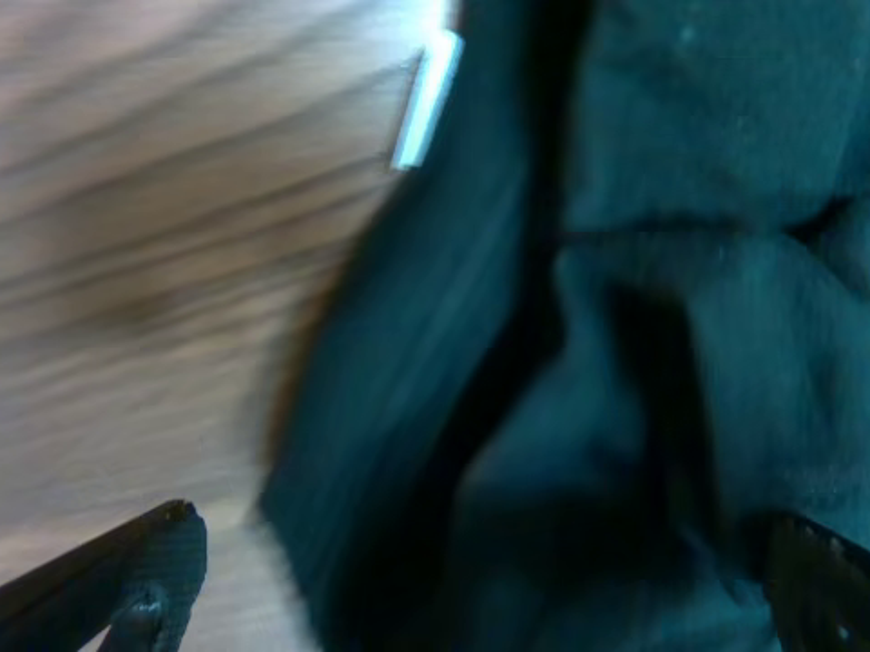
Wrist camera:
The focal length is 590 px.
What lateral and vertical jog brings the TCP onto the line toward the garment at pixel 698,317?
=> 3.9 cm to the right, 2.7 cm up
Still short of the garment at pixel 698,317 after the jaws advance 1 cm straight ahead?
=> yes
